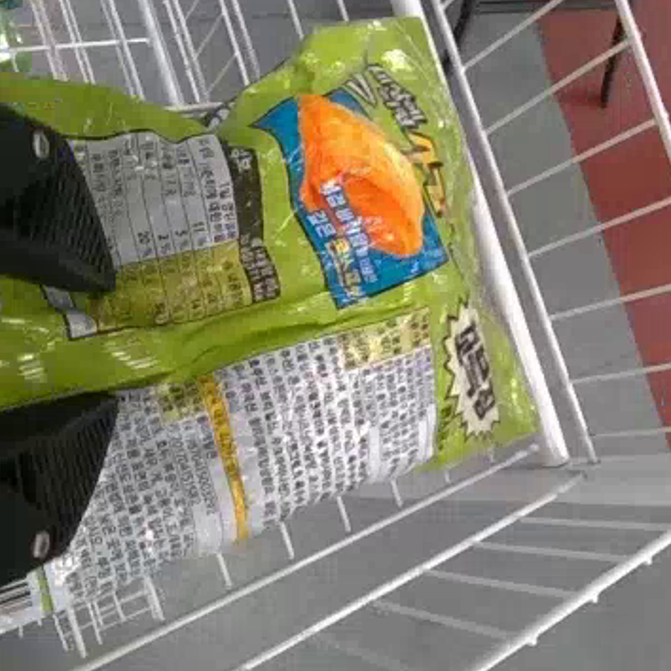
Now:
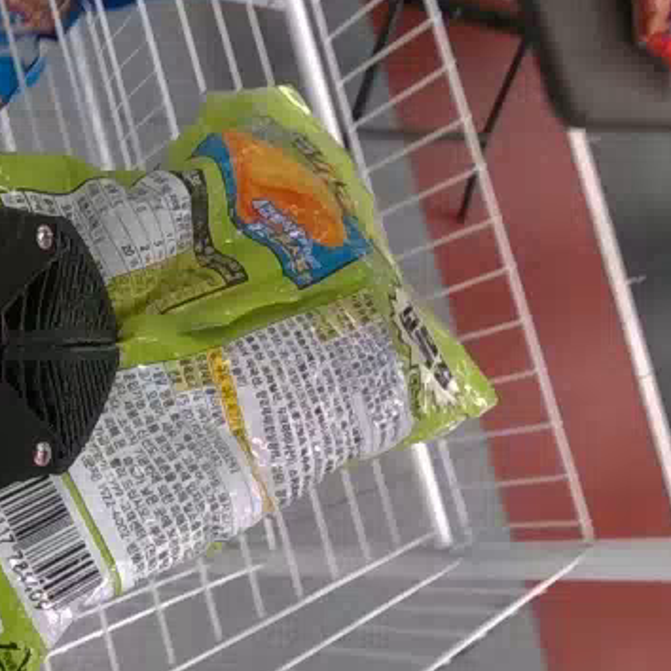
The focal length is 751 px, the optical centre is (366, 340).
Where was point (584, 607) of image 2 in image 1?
out of view
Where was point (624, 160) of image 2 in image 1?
out of view
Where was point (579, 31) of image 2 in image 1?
out of view
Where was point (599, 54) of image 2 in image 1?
out of view
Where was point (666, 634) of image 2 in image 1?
out of view
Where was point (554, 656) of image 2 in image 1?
out of view
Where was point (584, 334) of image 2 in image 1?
out of view
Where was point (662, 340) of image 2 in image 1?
out of view
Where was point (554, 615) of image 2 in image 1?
out of view
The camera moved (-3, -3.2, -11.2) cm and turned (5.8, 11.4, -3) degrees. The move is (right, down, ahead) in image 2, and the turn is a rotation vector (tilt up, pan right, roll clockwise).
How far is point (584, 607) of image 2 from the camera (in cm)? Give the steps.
Match in image 1: out of view, so can't triangulate
Estimated depth ≈ 208.8 cm
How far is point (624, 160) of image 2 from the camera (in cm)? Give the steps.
Match in image 1: out of view, so can't triangulate
Estimated depth ≈ 273.8 cm
